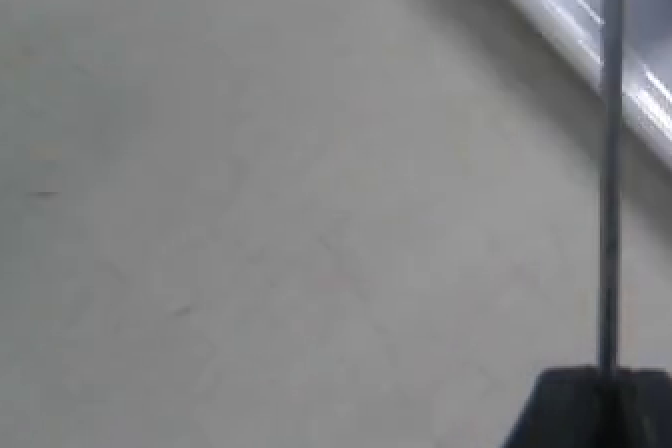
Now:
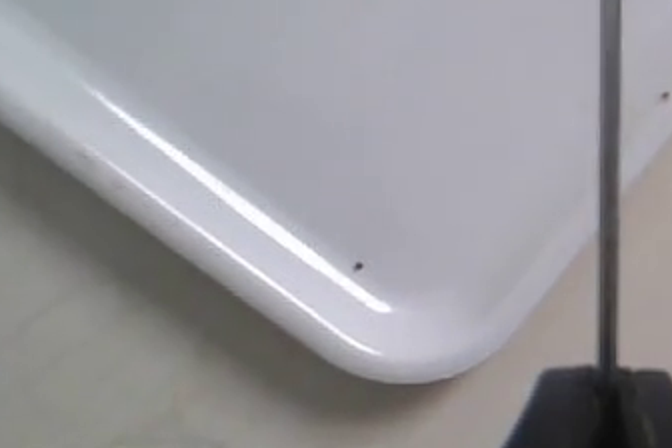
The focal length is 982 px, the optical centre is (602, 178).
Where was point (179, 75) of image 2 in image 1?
out of view
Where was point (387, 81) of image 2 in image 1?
out of view
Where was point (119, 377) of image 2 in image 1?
out of view
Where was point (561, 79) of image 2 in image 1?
out of view
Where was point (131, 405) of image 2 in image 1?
out of view
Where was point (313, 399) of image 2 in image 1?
out of view
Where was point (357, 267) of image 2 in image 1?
out of view
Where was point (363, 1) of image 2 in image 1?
out of view
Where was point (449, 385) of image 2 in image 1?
out of view
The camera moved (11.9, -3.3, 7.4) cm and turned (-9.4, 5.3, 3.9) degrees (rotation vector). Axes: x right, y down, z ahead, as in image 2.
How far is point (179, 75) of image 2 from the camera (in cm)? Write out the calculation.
In image 1: out of view, so can't triangulate
Depth by eye: about 21.9 cm
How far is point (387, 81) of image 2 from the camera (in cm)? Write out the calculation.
In image 1: out of view, so can't triangulate
Depth by eye: about 23.4 cm
